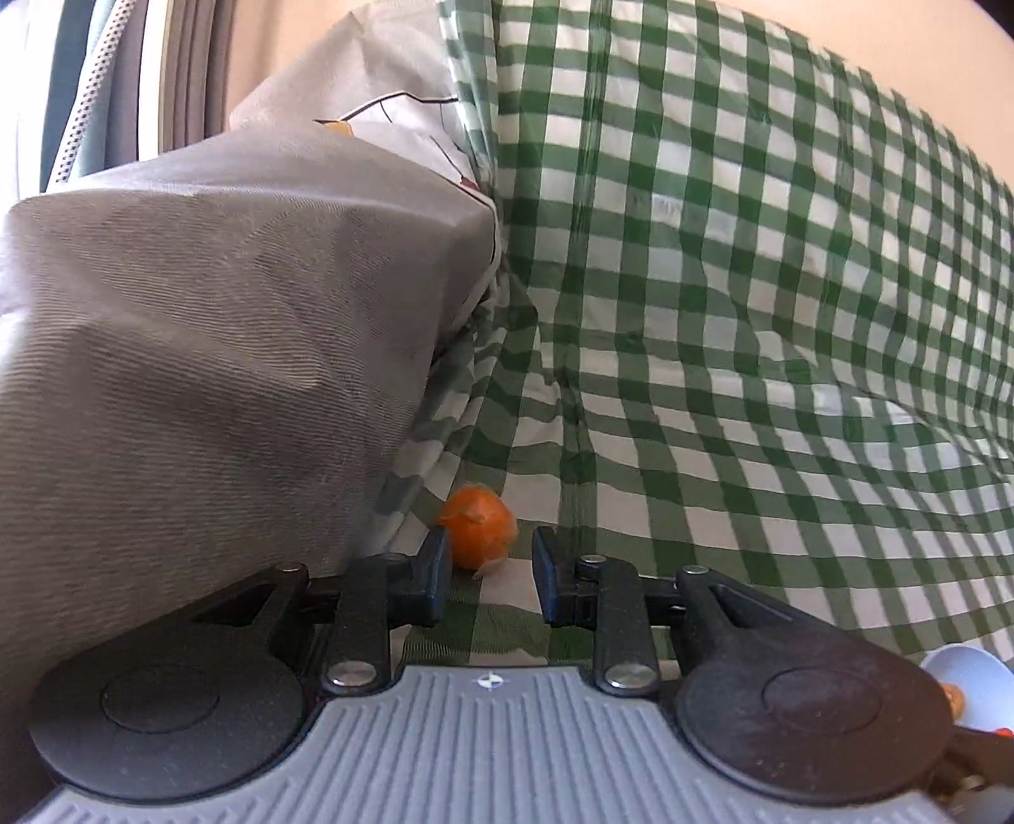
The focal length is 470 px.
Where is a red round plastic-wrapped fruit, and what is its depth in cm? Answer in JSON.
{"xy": [480, 525], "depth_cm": 20.0}
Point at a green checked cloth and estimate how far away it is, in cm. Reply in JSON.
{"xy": [741, 336], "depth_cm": 40.4}
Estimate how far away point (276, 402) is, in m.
0.110
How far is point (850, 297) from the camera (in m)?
0.404
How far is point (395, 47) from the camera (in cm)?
36.5
